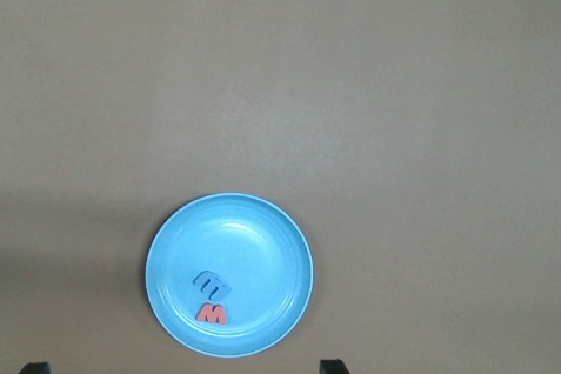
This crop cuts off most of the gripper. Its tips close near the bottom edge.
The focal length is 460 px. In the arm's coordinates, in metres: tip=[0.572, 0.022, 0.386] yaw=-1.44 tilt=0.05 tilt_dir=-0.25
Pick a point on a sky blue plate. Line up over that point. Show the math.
Sky blue plate: pixel (228, 264)
Going straight down, the gripper lands at: (198, 230)
Error right in the picture ≈ 0.036 m
Error up in the picture ≈ -0.041 m
Picture right, in the arm's axes = (cos(yaw), sin(yaw)) = (cos(-1.44), sin(-1.44)) = (0.130, -0.991)
Picture up, in the arm's axes = (-sin(yaw), cos(yaw)) = (0.991, 0.130)
Move = error right * picture right + error up * picture up = 0.036 * (0.130, -0.991) + (-0.041) * (0.991, 0.130) = (-0.036, -0.041) m
New position = tip + move = (0.572, 0.022) + (-0.036, -0.041) = (0.536, -0.019) m
Length of the move = sqrt((-0.036)^2 + (-0.041)^2) = 0.055 m
Lined up already (within 0.02 m)? 0.055 >= 0.02, so no
